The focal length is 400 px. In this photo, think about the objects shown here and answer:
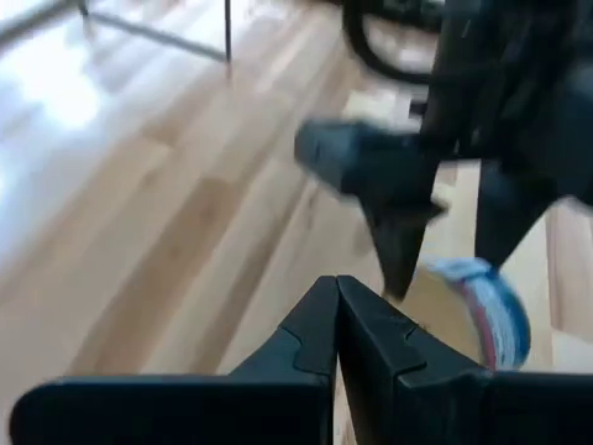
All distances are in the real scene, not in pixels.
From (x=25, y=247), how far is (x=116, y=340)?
0.108 metres

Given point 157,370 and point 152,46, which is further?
point 152,46

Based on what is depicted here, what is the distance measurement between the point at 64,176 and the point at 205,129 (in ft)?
0.437

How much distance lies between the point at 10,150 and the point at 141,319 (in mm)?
213

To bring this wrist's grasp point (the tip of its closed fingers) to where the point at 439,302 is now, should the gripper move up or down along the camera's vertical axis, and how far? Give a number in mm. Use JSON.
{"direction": "down", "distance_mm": 25}

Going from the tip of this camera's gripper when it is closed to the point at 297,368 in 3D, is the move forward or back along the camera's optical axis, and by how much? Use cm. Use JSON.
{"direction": "back", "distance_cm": 5.1}

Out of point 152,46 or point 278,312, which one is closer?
point 278,312

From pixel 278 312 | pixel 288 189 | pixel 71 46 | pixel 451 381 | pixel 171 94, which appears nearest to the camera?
pixel 451 381

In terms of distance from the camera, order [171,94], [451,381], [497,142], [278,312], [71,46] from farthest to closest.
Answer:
1. [71,46]
2. [171,94]
3. [278,312]
4. [497,142]
5. [451,381]

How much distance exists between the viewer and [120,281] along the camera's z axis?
289 millimetres

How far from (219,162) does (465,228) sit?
0.233 metres

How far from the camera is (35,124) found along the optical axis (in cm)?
37.8

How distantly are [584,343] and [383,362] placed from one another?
321mm

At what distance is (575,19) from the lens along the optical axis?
15.6cm

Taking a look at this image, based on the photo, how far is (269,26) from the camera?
1.778ft

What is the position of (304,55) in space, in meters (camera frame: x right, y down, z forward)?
(0.010, -0.212, 0.507)

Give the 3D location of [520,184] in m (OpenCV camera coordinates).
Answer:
(0.125, -0.021, 0.220)

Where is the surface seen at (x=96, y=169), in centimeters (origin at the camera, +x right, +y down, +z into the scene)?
(-17.5, -4.6, 35.2)

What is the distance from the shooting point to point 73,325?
266 mm

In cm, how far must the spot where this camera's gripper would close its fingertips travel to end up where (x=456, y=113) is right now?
11.3

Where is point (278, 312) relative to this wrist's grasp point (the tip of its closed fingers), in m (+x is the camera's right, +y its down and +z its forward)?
(-0.025, 0.045, 0.179)

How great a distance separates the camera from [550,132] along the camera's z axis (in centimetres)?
15.6

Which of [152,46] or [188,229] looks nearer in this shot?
[188,229]

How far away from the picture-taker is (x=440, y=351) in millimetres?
64

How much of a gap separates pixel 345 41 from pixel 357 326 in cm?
53.5

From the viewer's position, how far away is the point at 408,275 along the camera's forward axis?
213 millimetres

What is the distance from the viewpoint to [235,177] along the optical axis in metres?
0.364
